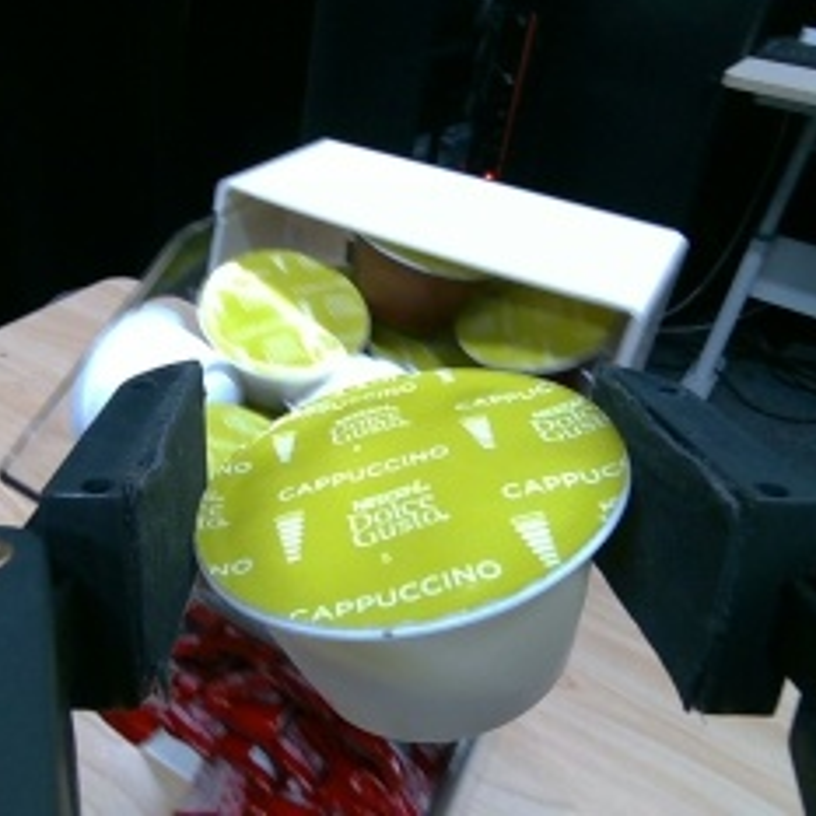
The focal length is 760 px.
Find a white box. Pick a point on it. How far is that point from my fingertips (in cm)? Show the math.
Where the fingertips would meet: pixel (390, 453), depth ≈ 11.2 cm
White box: pixel (334, 190), depth ≈ 25.1 cm
Forward = object depth − fingertip depth = 25.1 − 11.2 = 13.9 cm
Right of the fingertips ≈ -0.7 cm
Down from the fingertips ≈ -7.7 cm
Distance = √(forward² + right² + down²) = √(13.9² + (-0.7)² + (-7.7)²) = 15.9 cm
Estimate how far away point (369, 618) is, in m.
0.08
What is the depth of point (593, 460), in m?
0.09
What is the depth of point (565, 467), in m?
0.09
